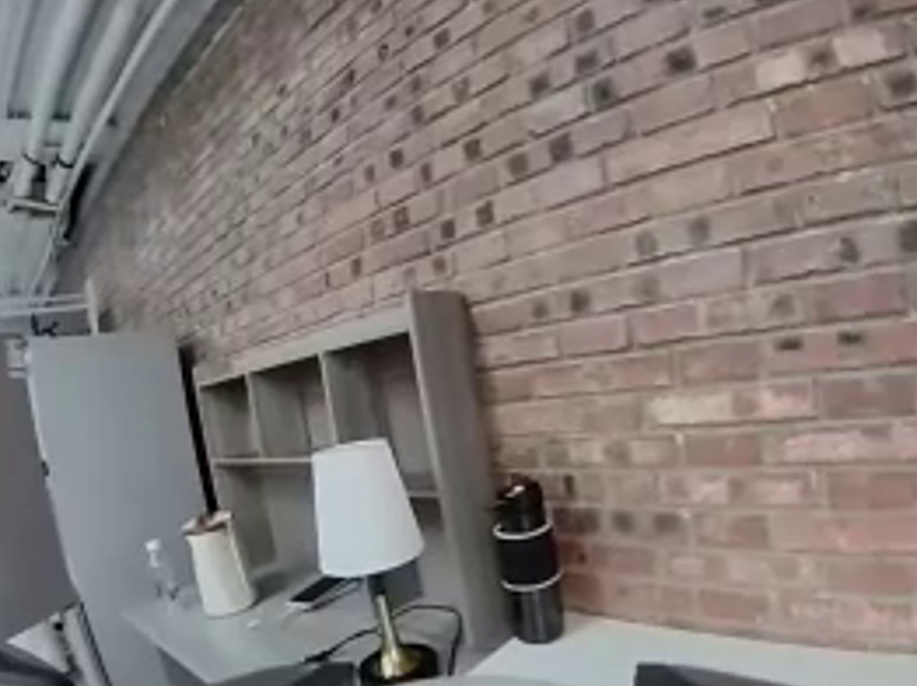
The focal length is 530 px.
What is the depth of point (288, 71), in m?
1.17
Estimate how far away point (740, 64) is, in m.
0.57
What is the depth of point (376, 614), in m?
0.79
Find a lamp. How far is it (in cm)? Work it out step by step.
Position in the image: (362, 516)
Edges: (325, 572), (417, 554)
Size in pixels = √((417 − 325)² + (572 − 554)²) = 94 px
True size ≈ 13.5 cm
Distance from the camera = focal length × true size / size in pixels = 530 × 13.5 / 94 = 76.1 cm
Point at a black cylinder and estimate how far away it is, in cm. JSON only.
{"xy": [519, 516], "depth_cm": 78.6}
